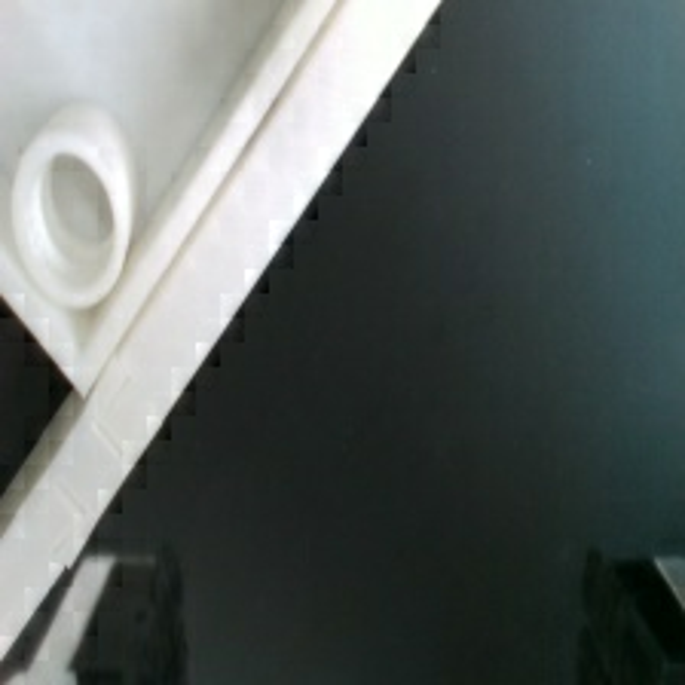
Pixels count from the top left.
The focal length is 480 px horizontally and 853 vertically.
Which is closest to the camera between point (181, 230) and point (466, 212)? Answer: Point (181, 230).
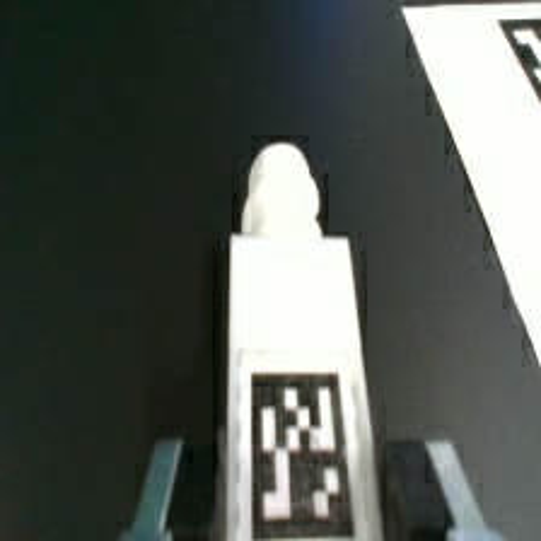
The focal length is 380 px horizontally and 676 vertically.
Which is closest to the camera between point (421, 121) and point (78, 324)? Answer: Point (78, 324).
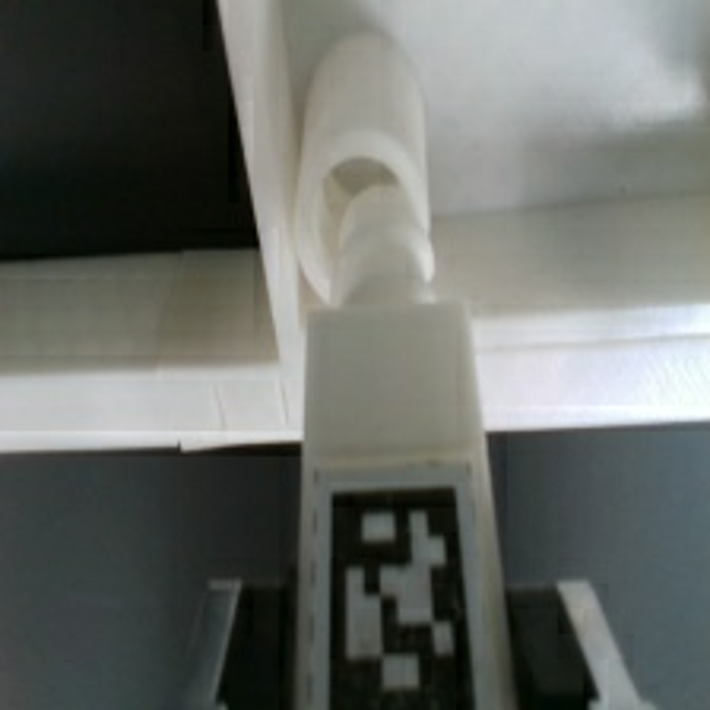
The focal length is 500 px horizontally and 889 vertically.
Which is closest to the camera between point (175, 603) and point (619, 106)? Answer: Point (619, 106).
